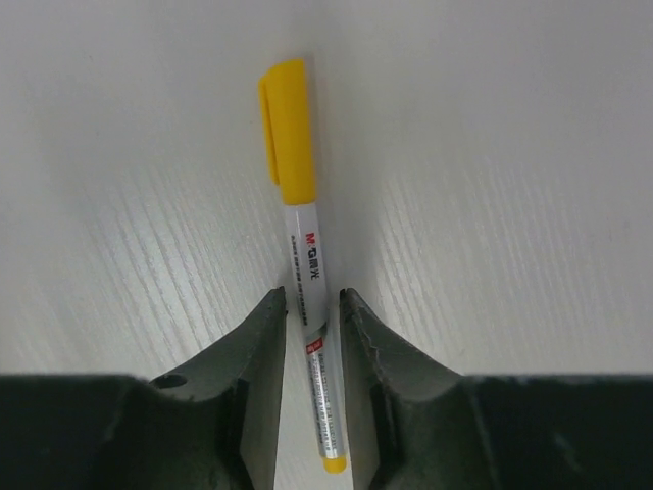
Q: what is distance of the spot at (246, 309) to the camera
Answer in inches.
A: Approximately 6.1 in
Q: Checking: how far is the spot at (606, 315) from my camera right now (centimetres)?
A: Approximately 16.1 cm
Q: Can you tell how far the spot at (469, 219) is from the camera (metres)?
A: Approximately 0.151 m
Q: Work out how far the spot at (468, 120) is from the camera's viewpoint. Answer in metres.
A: Approximately 0.143 m
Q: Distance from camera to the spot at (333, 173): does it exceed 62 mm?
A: Yes
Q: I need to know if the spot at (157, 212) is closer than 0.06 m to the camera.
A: No
